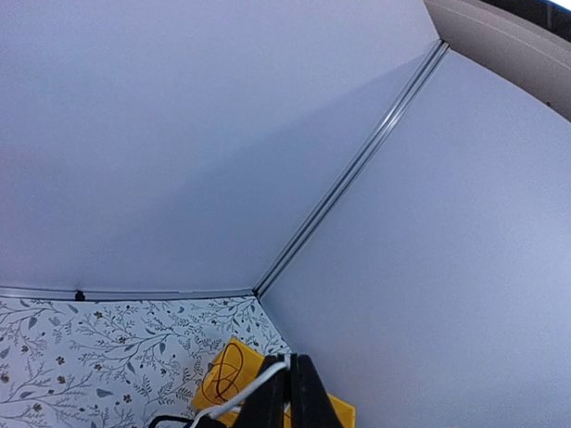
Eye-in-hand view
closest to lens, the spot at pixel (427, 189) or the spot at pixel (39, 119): The spot at pixel (39, 119)
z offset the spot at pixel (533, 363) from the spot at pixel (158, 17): 0.143 meters
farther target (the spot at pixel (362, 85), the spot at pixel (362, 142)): The spot at pixel (362, 142)
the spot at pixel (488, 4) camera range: 1.753 meters
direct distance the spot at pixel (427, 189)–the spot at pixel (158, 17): 0.683 meters
